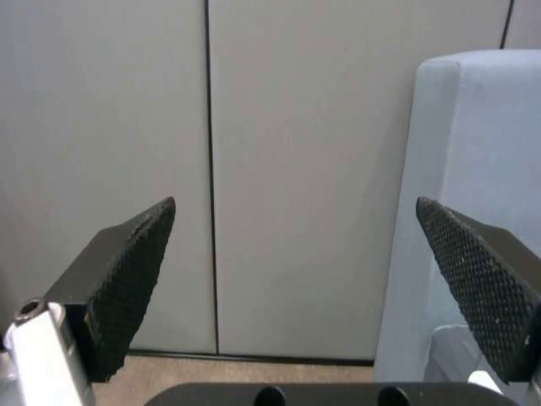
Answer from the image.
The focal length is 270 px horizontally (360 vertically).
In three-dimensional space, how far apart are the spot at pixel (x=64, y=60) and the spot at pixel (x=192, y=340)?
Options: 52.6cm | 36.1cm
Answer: 52.6cm
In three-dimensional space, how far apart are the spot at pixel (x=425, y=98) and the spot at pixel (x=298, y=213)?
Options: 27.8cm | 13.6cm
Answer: 27.8cm
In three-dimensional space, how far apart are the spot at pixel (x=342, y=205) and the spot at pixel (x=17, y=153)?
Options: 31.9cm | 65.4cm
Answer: 65.4cm
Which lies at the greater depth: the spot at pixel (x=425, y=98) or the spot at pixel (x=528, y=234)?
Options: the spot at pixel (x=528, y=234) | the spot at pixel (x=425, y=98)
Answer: the spot at pixel (x=425, y=98)
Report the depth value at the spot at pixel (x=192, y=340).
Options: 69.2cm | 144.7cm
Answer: 69.2cm
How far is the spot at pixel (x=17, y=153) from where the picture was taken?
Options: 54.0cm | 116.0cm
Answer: 54.0cm
